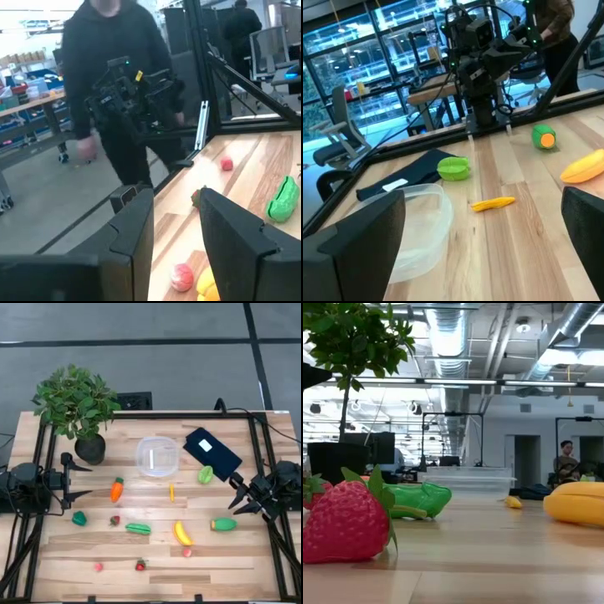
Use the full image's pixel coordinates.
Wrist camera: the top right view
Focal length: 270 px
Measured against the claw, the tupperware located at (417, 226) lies left.
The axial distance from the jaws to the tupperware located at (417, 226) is 26.9 centimeters.
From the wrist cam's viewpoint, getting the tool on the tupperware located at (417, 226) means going down.
